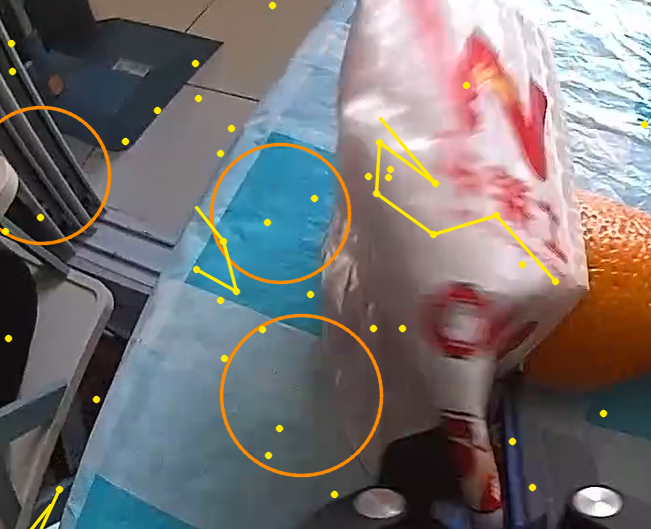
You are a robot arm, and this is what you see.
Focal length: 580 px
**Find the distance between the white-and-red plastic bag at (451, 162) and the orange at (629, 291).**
approximately 5.8 cm

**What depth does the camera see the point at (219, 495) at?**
approximately 12.9 cm

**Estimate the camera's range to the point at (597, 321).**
approximately 11.7 cm

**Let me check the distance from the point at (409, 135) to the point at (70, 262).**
approximately 67.9 cm

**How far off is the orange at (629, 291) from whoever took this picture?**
approximately 11.5 cm

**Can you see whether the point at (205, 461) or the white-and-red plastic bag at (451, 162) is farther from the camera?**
the point at (205, 461)

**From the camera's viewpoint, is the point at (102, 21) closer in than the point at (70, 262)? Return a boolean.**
false

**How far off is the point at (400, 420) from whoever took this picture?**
approximately 10.2 cm

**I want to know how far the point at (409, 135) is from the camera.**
approximately 9.2 cm

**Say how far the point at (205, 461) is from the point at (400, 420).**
approximately 5.7 cm

